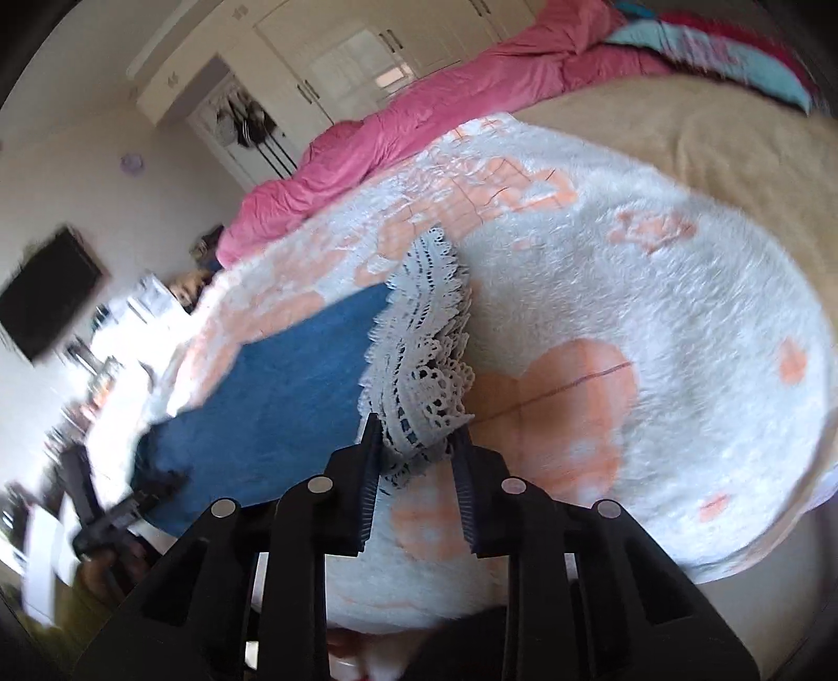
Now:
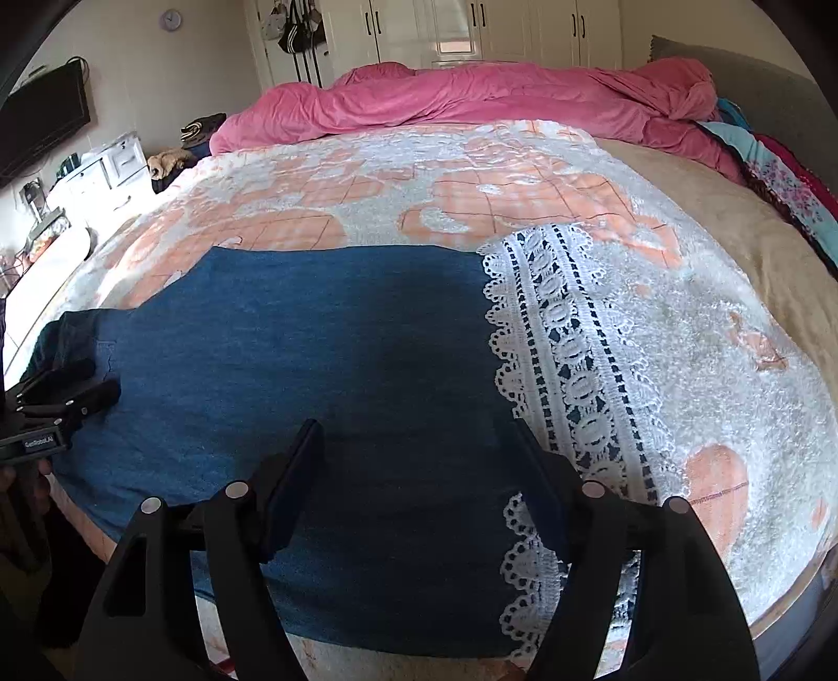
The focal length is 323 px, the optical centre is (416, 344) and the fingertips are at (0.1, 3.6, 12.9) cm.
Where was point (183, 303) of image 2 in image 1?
[234, 388]
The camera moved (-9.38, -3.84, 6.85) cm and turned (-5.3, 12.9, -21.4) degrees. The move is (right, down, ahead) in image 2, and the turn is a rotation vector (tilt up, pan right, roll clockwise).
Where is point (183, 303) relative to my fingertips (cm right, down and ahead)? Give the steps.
In image 1: (234, 388)
Lens distortion: too large to triangulate
Estimated depth: about 19.9 cm
Right of the camera: about -17.9 cm
Down from the camera: about -3.2 cm
From the fingertips = (right, down, depth) - fingertips = (-17.9, -3.2, 19.9) - (0.1, 3.6, 12.9) = (-18.0, -6.8, 7.0) cm
Is that point where the fingertips would close? no
